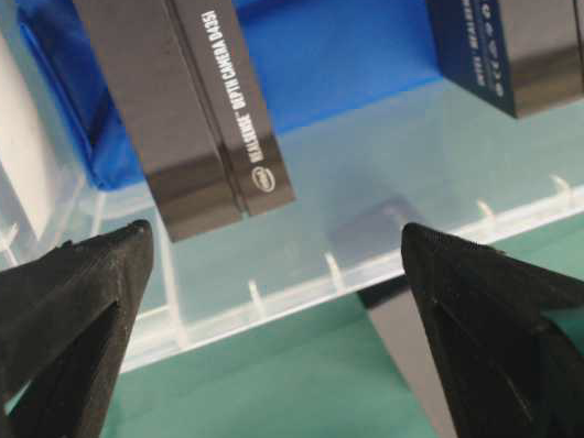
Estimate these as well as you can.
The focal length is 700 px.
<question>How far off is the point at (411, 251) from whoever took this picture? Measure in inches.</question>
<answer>Close to 6.2 in.</answer>
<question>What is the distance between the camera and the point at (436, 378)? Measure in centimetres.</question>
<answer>37.7 cm.</answer>
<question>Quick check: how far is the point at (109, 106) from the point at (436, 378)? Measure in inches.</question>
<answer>Straight line: 8.8 in.</answer>
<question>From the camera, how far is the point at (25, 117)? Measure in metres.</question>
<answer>I'd estimate 0.282 m.</answer>
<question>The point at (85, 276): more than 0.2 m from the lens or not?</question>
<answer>nope</answer>
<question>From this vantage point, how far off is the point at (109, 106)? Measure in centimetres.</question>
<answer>Looks like 35.2 cm.</answer>
